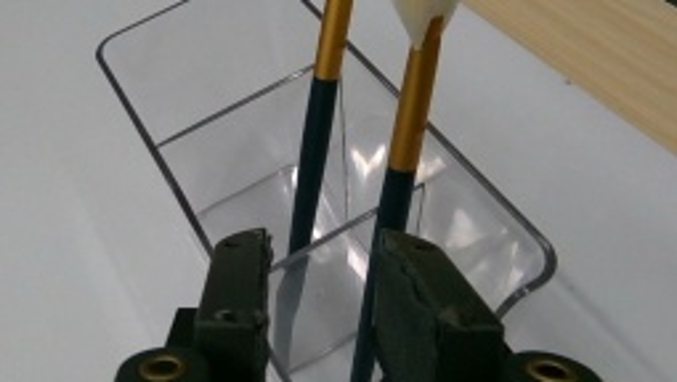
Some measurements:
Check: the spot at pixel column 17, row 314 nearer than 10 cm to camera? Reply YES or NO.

NO

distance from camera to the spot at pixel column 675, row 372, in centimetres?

Around 21.1 cm

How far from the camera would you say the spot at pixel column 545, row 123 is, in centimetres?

Around 27.7 cm

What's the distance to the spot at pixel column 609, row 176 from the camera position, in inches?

Around 10.2 in

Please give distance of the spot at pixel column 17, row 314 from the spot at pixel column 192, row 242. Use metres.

Around 0.081 m

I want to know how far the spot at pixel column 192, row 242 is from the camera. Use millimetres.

Around 245 mm

